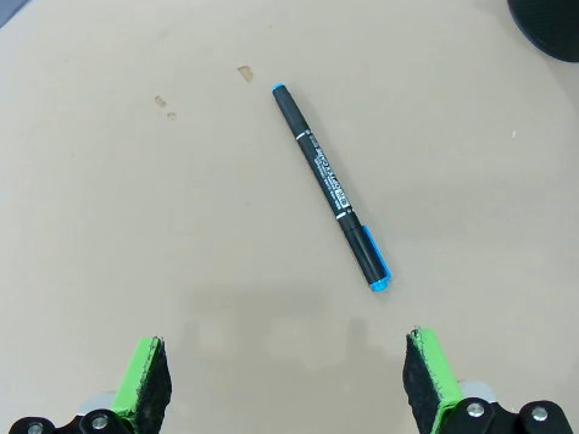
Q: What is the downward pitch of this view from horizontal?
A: About 81°.
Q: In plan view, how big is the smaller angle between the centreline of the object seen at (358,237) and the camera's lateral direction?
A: About 64°.
